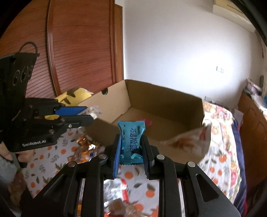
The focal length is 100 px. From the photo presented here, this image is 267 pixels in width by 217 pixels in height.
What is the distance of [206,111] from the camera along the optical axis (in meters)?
0.865

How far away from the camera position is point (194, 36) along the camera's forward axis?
3.660ft

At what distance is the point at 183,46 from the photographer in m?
1.333

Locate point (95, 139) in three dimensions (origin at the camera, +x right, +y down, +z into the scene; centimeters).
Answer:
(-10.9, 8.8, 29.2)

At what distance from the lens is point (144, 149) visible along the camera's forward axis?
93 mm

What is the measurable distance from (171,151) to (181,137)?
0.234 ft

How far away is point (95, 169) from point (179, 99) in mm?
331

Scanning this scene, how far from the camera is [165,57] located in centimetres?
160.8

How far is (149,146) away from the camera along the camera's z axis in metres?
0.093

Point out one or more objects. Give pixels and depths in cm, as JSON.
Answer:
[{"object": "open cardboard box", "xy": [166, 100], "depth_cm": 34.9}, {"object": "blue snack packet", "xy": [131, 140], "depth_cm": 11.5}, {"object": "white-and-red bag", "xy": [188, 142], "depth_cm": 16.7}, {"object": "pink snack", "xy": [147, 121], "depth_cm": 34.3}]

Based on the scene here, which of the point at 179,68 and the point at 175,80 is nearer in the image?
the point at 179,68

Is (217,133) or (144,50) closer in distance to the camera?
(217,133)

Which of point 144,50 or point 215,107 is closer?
point 215,107

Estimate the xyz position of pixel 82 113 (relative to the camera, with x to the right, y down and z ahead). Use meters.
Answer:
(-0.079, 0.005, 0.155)

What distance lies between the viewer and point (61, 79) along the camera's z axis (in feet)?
2.101

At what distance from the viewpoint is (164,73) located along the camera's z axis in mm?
1792

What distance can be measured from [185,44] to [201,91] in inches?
35.64

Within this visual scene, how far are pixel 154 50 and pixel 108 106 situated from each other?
178.9 cm
